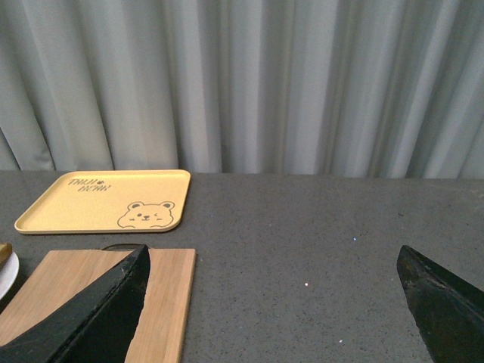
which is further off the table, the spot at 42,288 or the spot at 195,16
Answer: It's the spot at 195,16.
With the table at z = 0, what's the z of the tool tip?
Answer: The tips are 28.2 centimetres up.
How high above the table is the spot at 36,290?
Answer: Its height is 1.5 centimetres.
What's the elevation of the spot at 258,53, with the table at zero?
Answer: Its height is 28.1 centimetres.
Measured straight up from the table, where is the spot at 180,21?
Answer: It's 34.2 centimetres up.
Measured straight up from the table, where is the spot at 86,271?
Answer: It's 1.6 centimetres up.
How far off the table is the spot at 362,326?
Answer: It's 0.0 centimetres up.
